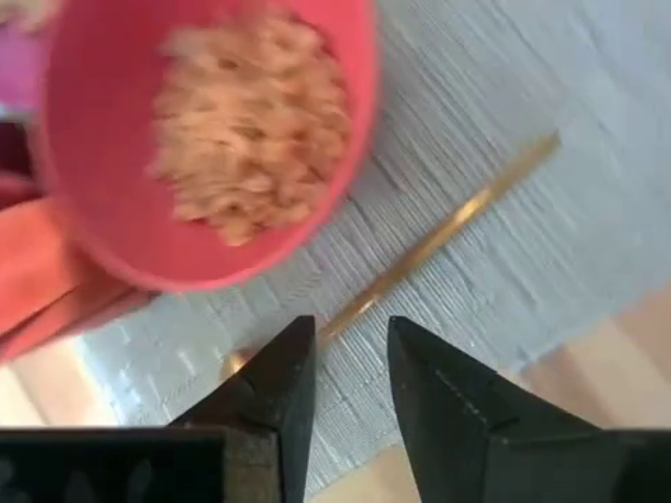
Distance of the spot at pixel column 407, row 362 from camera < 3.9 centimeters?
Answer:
No.
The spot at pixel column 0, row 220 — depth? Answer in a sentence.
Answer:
From the lens, the spot at pixel column 0, row 220 is about 15.9 centimeters away.
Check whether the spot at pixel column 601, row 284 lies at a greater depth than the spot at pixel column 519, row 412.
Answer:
Yes.
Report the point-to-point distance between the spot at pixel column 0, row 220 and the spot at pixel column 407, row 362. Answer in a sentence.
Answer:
A string stretched from the spot at pixel column 0, row 220 to the spot at pixel column 407, row 362 would measure 15.8 centimeters.
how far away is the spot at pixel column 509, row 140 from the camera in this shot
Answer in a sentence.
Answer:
The camera sees the spot at pixel column 509, row 140 at a depth of 18.5 centimeters.
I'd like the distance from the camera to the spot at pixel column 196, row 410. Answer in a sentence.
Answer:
From the viewpoint of this photo, the spot at pixel column 196, row 410 is 6.2 centimeters away.
